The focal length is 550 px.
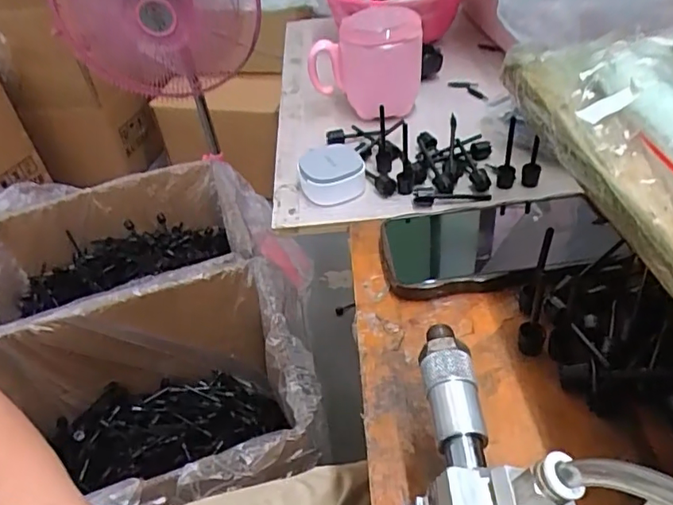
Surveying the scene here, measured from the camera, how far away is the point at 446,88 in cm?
59.9

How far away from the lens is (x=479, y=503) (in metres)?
0.18

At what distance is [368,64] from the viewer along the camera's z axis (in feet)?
1.75

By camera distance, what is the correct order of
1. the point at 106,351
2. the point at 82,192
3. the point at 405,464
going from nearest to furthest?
the point at 405,464, the point at 106,351, the point at 82,192

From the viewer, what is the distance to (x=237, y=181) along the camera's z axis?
1101 millimetres

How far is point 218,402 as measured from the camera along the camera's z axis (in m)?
0.89

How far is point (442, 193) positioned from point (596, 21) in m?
0.18

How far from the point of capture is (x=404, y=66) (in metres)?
0.54

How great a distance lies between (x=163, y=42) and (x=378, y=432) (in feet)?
2.80

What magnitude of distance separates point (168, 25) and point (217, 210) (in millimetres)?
342

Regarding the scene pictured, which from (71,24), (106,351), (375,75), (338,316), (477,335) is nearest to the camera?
(477,335)

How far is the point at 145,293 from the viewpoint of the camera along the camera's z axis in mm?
785

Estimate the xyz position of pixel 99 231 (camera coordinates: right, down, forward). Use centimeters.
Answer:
(-45.5, -4.0, 105.6)

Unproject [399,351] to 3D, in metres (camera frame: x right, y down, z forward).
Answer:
(0.039, 0.062, 0.342)

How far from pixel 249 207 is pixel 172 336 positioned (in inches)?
13.94

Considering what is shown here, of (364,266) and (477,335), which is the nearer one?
(477,335)

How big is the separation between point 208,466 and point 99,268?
55.6cm

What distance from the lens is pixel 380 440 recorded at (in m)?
0.30

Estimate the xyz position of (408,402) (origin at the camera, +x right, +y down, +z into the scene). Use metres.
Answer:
(0.042, 0.086, 0.315)

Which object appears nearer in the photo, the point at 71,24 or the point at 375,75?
the point at 375,75

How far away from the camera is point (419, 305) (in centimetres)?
36.7

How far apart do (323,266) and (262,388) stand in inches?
19.33

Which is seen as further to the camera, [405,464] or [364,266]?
[364,266]
